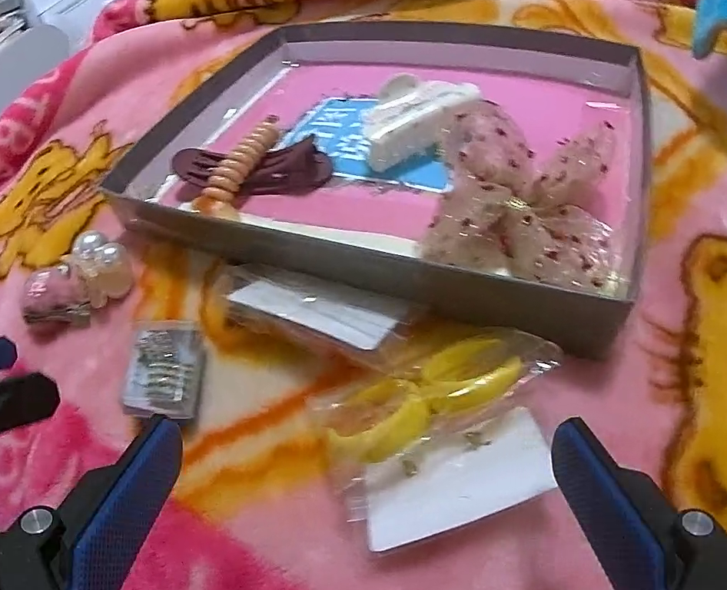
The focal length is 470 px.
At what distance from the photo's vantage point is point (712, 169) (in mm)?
219

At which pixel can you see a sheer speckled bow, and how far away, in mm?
[517, 202], 201 mm

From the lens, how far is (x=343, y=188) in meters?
0.265

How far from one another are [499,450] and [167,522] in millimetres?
135

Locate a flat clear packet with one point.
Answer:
(317, 313)

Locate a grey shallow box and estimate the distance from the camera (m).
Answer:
(370,271), 0.193 m

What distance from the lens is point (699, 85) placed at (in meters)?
0.266

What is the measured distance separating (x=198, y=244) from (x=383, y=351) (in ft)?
0.457

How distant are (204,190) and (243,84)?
0.124 meters

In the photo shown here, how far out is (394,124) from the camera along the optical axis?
24.8 centimetres

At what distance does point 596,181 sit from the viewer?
194 millimetres

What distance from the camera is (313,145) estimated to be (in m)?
0.257

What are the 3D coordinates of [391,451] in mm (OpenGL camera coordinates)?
(9, -51, -147)

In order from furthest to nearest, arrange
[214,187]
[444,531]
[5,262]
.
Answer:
1. [5,262]
2. [214,187]
3. [444,531]

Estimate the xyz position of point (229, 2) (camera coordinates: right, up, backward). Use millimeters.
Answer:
(-159, 344, -463)

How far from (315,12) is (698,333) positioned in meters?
0.502

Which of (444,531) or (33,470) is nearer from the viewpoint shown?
(444,531)

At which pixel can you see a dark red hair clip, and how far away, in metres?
[256, 171], 0.276 metres

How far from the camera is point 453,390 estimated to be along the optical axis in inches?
5.96

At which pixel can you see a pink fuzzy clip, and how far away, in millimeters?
[51, 298], 233 millimeters

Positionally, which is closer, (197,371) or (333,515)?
(333,515)

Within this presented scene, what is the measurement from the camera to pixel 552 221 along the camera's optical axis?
190 millimetres

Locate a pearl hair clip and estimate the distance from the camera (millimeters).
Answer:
[102,266], 238 millimeters
